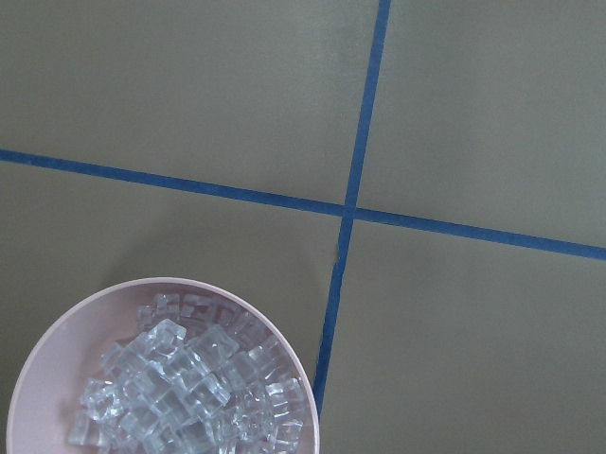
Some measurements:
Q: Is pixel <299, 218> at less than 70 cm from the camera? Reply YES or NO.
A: YES
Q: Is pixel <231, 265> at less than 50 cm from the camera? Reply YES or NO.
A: YES
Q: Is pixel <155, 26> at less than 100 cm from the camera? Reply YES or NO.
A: YES
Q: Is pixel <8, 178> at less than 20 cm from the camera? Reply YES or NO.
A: NO
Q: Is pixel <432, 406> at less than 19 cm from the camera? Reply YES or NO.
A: NO
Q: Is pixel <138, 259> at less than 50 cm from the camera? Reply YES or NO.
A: YES
